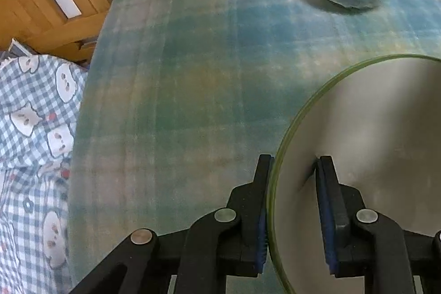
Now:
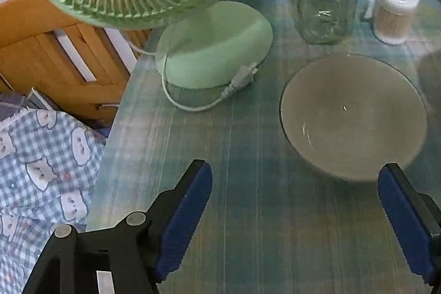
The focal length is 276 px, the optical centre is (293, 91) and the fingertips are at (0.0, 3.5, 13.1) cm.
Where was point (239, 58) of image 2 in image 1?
out of view
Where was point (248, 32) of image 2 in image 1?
out of view
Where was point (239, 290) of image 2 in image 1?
[260, 127]
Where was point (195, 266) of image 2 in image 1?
[209, 113]
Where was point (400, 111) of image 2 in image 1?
out of view
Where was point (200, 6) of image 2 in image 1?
out of view
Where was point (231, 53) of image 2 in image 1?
out of view
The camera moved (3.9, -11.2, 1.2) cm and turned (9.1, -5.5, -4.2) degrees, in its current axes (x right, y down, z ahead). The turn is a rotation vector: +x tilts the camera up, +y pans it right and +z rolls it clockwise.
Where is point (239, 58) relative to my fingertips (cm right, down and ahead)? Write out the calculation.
In image 1: out of view, so can't triangulate
Estimated depth ≈ 33.4 cm
Right of the camera ≈ -6.7 cm
Down from the camera ≈ -4.0 cm
From the fingertips = (right, down, depth) - fingertips = (-6.7, -4.0, 33.4) - (0.0, 3.5, 13.1) = (-6.7, -7.5, 20.3) cm
Is that point where the fingertips would close? no
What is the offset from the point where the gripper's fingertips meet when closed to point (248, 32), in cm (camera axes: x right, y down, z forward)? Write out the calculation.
In image 1: out of view, so can't triangulate
Estimated depth ≈ 36.1 cm
Right of the camera ≈ -6.1 cm
Down from the camera ≈ -7.9 cm
From the fingertips = (right, down, depth) - fingertips = (-6.1, -7.9, 36.1) - (0.0, 3.5, 13.1) = (-6.1, -11.4, 23.0) cm
Is that point where the fingertips would close? no
